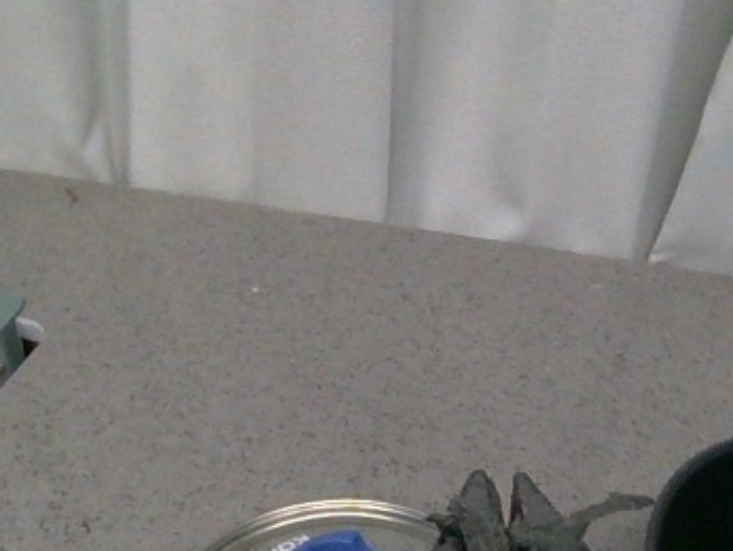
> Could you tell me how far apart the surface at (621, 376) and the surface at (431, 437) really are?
Approx. 13.4 cm
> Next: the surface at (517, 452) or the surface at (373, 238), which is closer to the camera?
The surface at (517, 452)
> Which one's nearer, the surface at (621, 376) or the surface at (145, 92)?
The surface at (621, 376)
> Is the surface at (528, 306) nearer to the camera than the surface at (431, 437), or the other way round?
The surface at (431, 437)
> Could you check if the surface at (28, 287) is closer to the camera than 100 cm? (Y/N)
Y
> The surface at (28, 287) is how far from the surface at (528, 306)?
Approx. 32.5 cm
